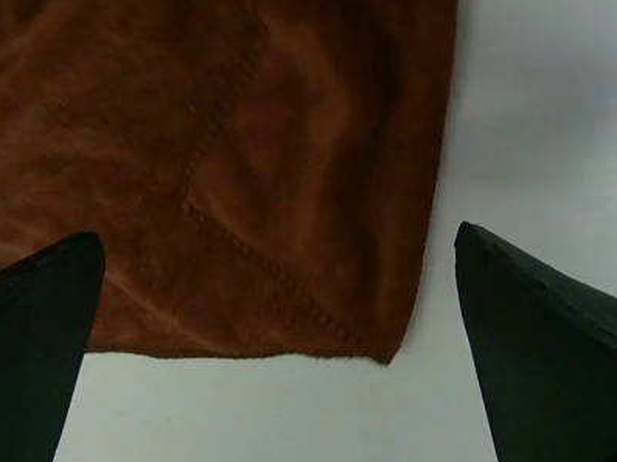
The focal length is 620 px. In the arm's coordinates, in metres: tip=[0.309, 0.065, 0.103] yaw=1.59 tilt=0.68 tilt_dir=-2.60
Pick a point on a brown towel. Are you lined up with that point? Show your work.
Brown towel: pixel (145, 14)
Going straight down, the gripper lands at: (354, 167)
Gap right in the picture ≈ -0.074 m
Gap up in the picture ≈ 0.049 m
Picture right, in the arm's axes = (cos(yaw), sin(yaw)) = (cos(1.59), sin(1.59)) = (-0.019, 1.000)
Picture up, in the arm's axes = (-sin(yaw), cos(yaw)) = (-1.000, -0.019)
Move = gap right × picture right + gap up × picture up = -0.074 × (-0.019, 1.000) + 0.049 × (-1.000, -0.019) = (-0.048, -0.075) m
New position = tip + move = (0.309, 0.065) + (-0.048, -0.075) = (0.261, -0.010) m
Distance to move = √((-0.048)² + (-0.075)²) = 0.089 m
Lined up (within 0.02 m)? 0.089 ≥ 0.02, so no
